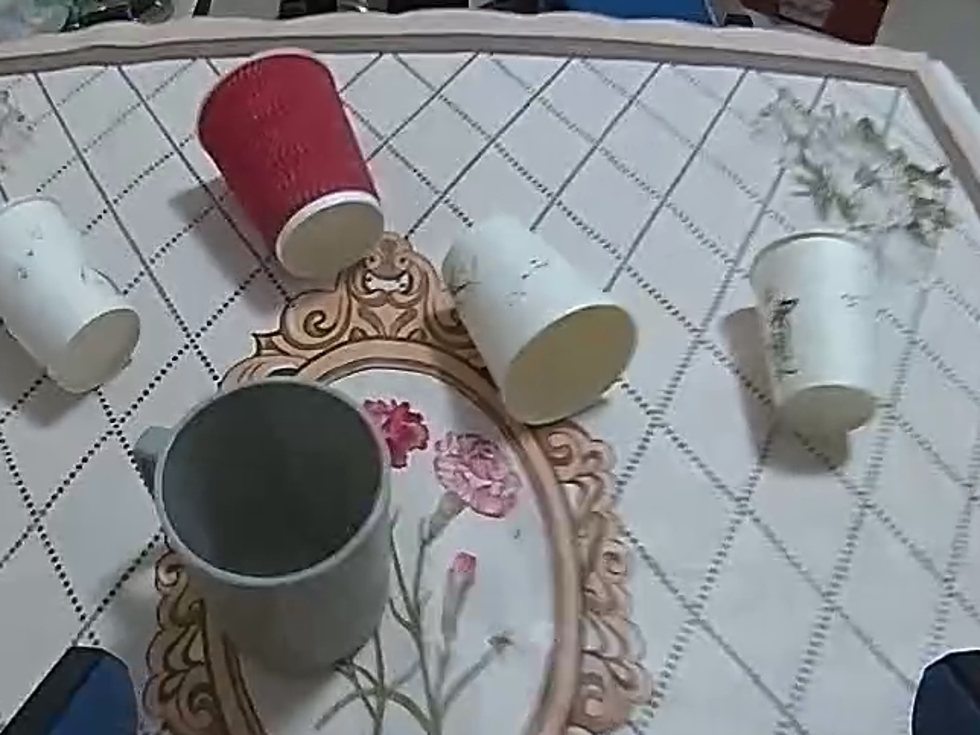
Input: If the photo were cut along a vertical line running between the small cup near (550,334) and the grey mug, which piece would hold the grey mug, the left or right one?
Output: left
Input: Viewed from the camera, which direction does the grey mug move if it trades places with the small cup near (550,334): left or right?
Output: right
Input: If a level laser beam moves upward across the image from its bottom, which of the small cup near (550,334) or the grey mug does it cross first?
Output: the grey mug
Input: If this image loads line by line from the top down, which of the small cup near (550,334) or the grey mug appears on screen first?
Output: the small cup
